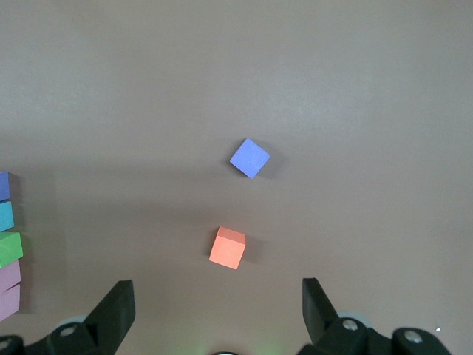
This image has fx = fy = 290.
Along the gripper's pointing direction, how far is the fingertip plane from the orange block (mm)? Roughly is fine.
Approx. 425 mm.

